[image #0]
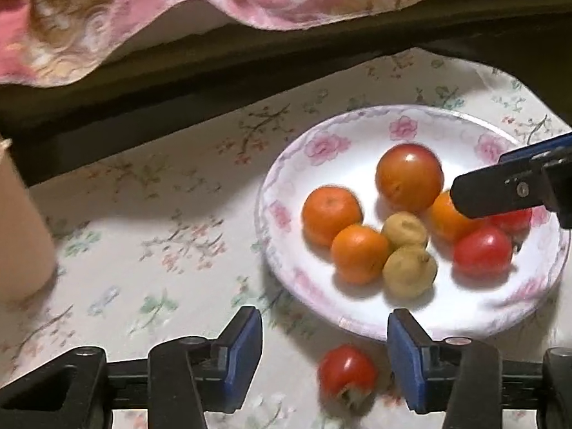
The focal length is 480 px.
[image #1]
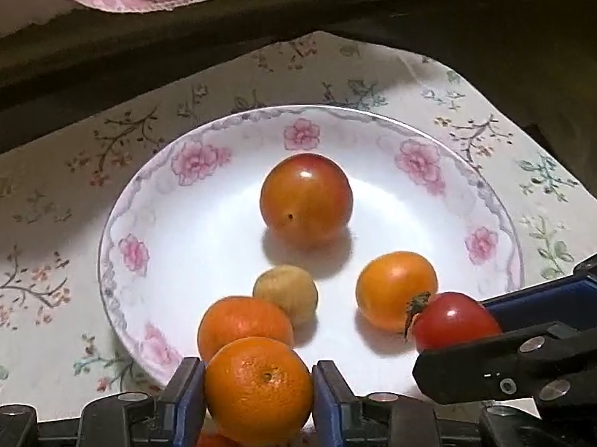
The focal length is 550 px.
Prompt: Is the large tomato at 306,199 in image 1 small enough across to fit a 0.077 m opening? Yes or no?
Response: Yes

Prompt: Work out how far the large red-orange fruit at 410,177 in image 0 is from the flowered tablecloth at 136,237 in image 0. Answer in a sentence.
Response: The direct distance between the large red-orange fruit at 410,177 in image 0 and the flowered tablecloth at 136,237 in image 0 works out to 0.178 m.

